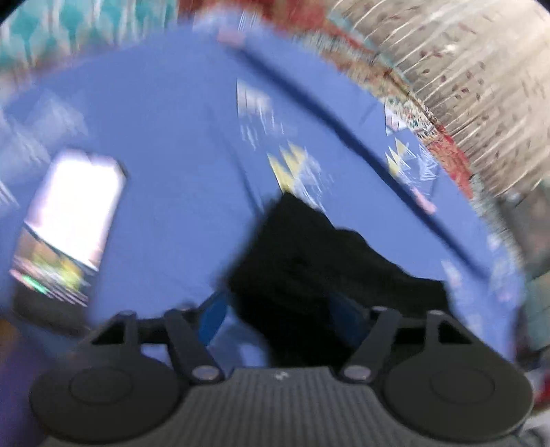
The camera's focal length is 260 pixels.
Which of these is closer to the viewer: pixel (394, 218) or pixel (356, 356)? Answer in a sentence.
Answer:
Checking pixel (394, 218) against pixel (356, 356), the one with less depth is pixel (356, 356).
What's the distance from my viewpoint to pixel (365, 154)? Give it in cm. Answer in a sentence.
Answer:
Pixel (365, 154) lies at roughly 51.0 cm from the camera.
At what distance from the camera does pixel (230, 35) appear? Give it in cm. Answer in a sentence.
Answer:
Seen from the camera, pixel (230, 35) lies at a depth of 44.3 cm.
